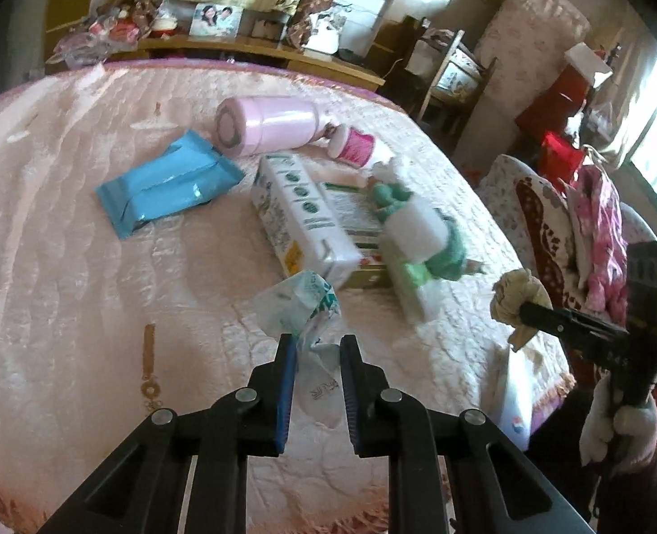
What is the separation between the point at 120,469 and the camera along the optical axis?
0.040 meters

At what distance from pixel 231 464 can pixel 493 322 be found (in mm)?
312

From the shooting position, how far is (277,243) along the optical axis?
0.665ft

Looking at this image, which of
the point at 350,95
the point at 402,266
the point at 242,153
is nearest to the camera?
the point at 402,266

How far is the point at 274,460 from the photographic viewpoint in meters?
0.130

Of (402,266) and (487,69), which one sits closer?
(402,266)

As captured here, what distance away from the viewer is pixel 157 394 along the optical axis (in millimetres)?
127

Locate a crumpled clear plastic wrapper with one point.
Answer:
[302,305]

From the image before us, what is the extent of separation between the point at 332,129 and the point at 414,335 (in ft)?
0.876

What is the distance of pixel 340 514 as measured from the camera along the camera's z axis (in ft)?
0.389

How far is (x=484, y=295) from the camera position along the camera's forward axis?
0.299m

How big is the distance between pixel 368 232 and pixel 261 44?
140.9 centimetres

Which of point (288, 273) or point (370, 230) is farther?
point (370, 230)

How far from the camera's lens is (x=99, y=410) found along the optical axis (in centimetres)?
10.3

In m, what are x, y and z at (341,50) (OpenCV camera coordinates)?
(0.094, -1.317, 1.302)

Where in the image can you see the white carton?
(307, 218)

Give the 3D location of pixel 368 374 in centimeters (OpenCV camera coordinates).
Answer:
(1.4, 3.7, 8.9)

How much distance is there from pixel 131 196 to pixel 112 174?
79 millimetres

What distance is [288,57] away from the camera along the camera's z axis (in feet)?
3.530
